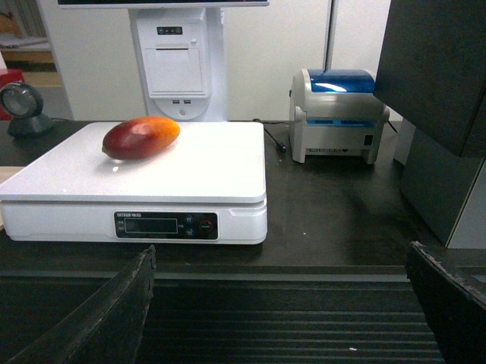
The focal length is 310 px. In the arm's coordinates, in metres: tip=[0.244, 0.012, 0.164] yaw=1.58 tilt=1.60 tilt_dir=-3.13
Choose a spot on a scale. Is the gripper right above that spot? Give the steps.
Scale: pixel (66, 202)
Where the gripper would land: below the picture
Offset right in the picture: about -0.241 m
Offset up in the picture: about 0.248 m
Picture right, in the arm's axes = (cos(yaw), sin(yaw)) = (cos(1.58), sin(1.58)) = (-0.009, 1.000)
Picture up, in the arm's axes = (-sin(yaw), cos(yaw)) = (-1.000, -0.009)
Move = offset right * picture right + offset up * picture up = -0.241 * (-0.009, 1.000) + 0.248 * (-1.000, -0.009) = (-0.246, -0.243) m
New position = tip + move = (0.244, 0.012) + (-0.246, -0.243) = (-0.002, -0.231) m
Length of the move = sqrt((-0.246)^2 + (-0.243)^2) = 0.346 m
Lined up (within 0.02 m)? 0.346 >= 0.02, so no
